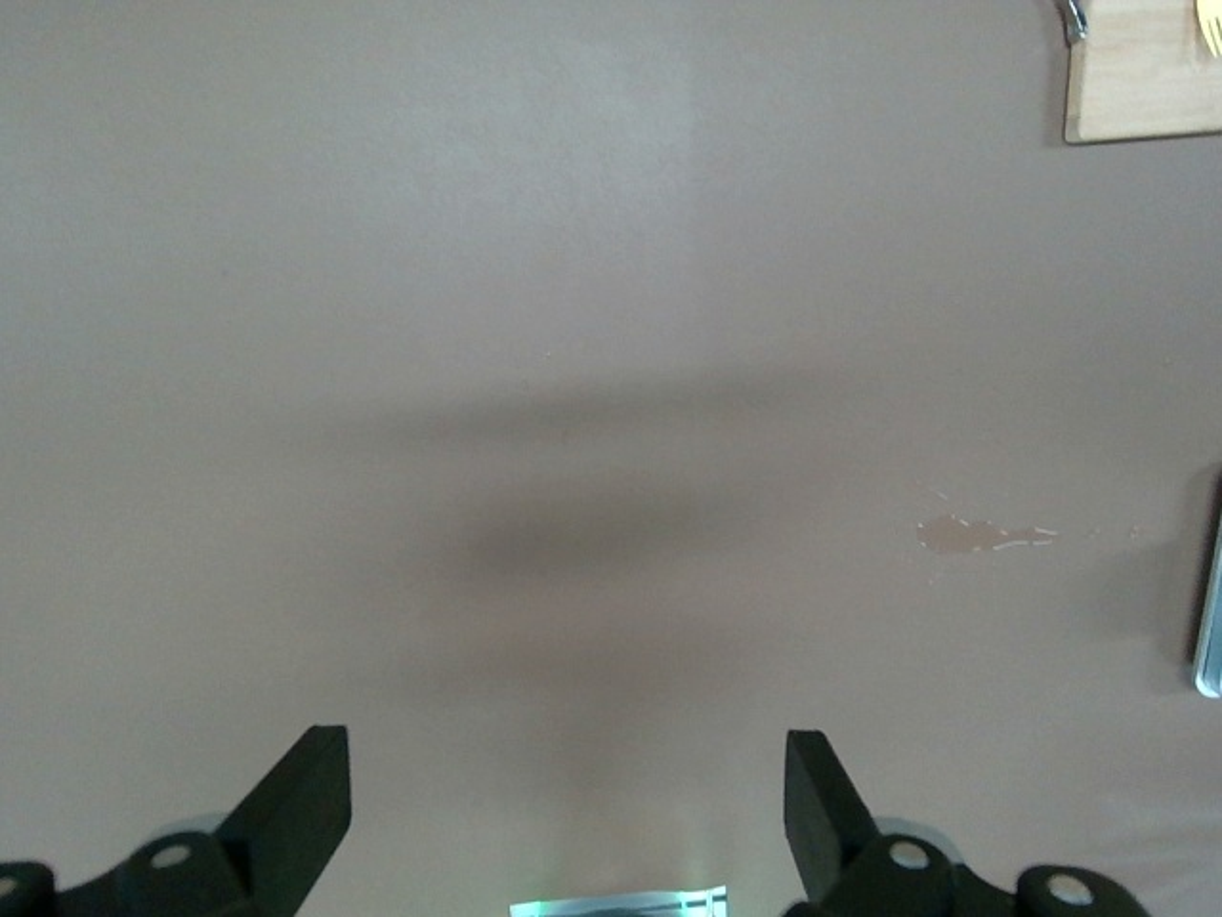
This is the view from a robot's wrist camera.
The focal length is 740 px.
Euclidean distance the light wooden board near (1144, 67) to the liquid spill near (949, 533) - 34.0 cm
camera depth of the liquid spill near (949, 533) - 57.5 cm
